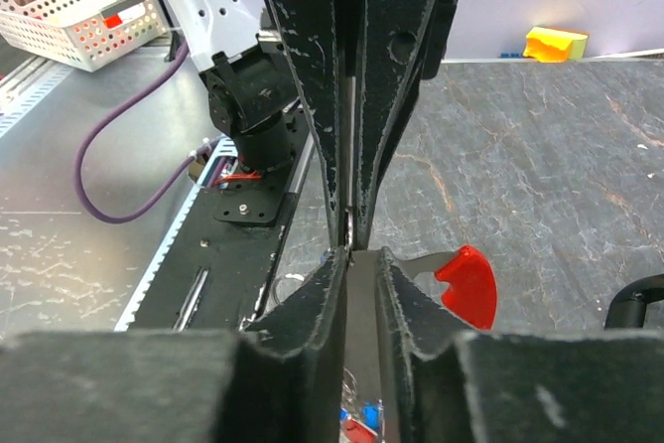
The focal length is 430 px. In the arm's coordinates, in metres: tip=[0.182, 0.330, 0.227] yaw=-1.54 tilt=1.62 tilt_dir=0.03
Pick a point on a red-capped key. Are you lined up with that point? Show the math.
Red-capped key: at (462, 269)
Spot straight below the gripper: (382, 431)
Offset right in the image ≈ 0.040 m
Offset up in the image ≈ 0.015 m
Image right, in the arm's axes = (cos(yaw), sin(yaw)) = (cos(-1.54), sin(-1.54)) = (0.031, -1.000)
Image up, in the arm's axes = (-sin(yaw), cos(yaw)) = (1.000, 0.031)
Move = offset right * image right + offset up * image up = 0.040 * (0.031, -1.000) + 0.015 * (1.000, 0.031) = (0.016, -0.040) m
Goal = tip + move = (0.182, 0.330) + (0.016, -0.040) = (0.198, 0.290) m
Length of the move = sqrt(0.016^2 + (-0.040)^2) = 0.043 m
Lined up (within 0.02 m)? 0.043 >= 0.02, so no
